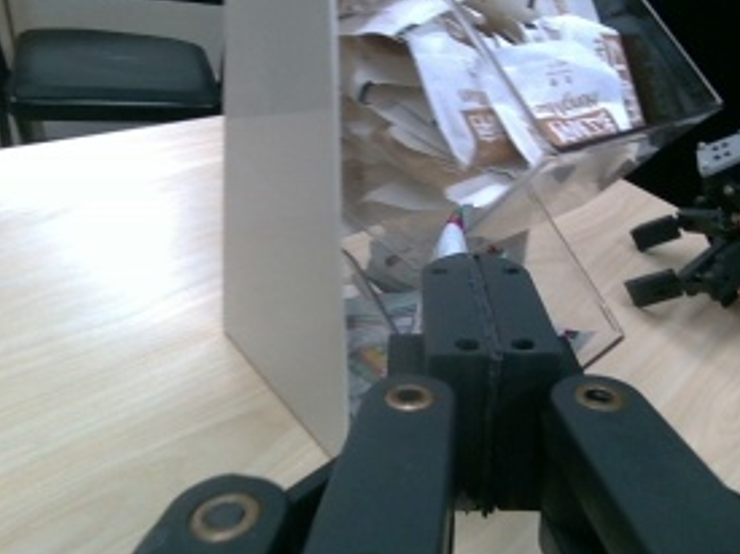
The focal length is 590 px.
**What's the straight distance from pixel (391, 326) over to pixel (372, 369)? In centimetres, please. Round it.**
3 cm

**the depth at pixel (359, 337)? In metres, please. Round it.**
0.26 m

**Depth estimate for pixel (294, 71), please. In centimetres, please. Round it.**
23 cm

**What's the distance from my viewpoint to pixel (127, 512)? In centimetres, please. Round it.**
27 cm

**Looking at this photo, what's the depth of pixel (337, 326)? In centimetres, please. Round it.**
26 cm

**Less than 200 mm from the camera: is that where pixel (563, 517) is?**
yes

